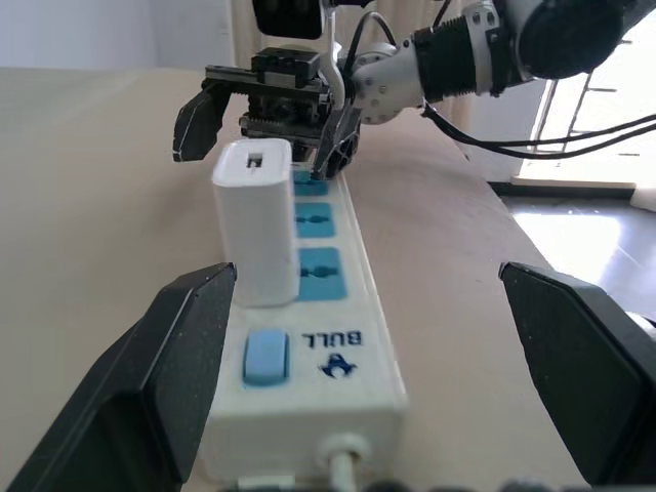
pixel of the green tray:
not visible
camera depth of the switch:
4.6 in
